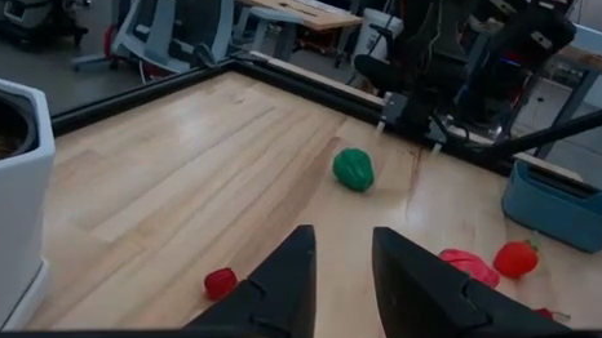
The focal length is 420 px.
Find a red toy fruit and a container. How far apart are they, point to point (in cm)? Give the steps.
Red toy fruit: pixel (514, 262), depth ~ 46.5 cm
Container: pixel (583, 222), depth ~ 56.3 cm
Offset across the image ~ 14.7 cm
Depth offset = 56.3 - 46.5 = 9.8 cm
Total distance = sqrt(offset across the image**2 + depth offset**2) = sqrt(14.7**2 + 9.8**2) = 17.7 cm
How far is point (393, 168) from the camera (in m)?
0.636
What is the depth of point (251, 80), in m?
0.806
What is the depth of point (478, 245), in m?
0.510
